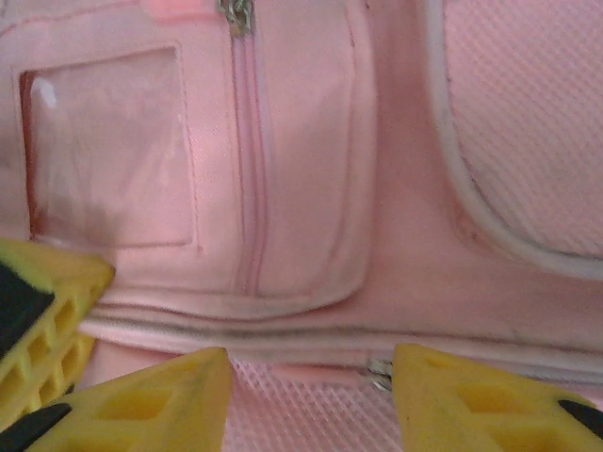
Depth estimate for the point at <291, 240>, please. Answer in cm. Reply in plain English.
The point at <291, 240> sits about 11.8 centimeters away.
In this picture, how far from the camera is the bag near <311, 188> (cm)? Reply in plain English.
Estimated at 11.5 centimeters.
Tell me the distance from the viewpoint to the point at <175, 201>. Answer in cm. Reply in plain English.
Around 12.7 centimeters.
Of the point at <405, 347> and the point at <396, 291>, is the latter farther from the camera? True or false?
true
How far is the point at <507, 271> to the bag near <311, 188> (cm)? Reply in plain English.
Straight line: 6.0 centimeters.
